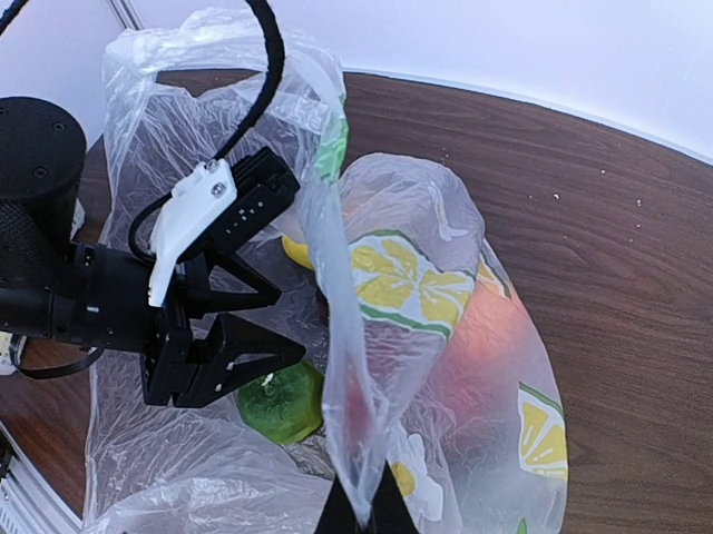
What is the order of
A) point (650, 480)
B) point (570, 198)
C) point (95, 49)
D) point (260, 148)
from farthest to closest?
1. point (95, 49)
2. point (570, 198)
3. point (650, 480)
4. point (260, 148)

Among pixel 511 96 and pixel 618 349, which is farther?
pixel 511 96

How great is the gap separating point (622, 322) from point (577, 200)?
14.6 cm

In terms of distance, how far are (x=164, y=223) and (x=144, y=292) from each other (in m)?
0.04

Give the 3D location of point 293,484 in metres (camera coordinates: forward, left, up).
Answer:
(0.264, 0.055, -0.176)

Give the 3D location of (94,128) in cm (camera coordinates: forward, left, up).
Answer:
(62.0, 56.3, 28.7)

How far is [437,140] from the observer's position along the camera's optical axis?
17.39 inches

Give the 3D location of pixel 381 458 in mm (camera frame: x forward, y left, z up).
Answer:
(84, -5, -47)

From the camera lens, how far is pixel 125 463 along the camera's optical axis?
0.927 ft

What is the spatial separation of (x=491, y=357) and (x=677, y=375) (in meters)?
0.21

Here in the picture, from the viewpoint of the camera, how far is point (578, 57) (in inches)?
15.29

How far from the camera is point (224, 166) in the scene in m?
0.17

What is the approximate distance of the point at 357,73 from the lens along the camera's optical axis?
533mm

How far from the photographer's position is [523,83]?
1.513 ft

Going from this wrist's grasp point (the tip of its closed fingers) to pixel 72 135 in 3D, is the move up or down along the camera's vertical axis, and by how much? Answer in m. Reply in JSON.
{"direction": "up", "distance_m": 0.106}

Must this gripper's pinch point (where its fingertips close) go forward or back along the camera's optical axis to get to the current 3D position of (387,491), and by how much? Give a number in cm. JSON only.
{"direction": "back", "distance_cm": 2.3}

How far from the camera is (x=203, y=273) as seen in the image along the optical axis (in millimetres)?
201

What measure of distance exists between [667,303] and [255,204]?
1.303 feet

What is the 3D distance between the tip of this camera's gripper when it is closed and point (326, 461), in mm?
214

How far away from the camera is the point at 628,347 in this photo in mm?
292

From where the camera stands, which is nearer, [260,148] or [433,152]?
[260,148]

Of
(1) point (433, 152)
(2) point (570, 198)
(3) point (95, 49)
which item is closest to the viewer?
(2) point (570, 198)

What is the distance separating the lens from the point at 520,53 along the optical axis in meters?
0.42

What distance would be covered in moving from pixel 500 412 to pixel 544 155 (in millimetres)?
313

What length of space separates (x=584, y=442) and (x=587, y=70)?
1.475 ft

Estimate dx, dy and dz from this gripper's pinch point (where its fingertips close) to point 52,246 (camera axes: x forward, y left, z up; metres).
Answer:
(0.027, 0.128, 0.062)

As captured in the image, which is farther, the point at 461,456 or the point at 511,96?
the point at 511,96
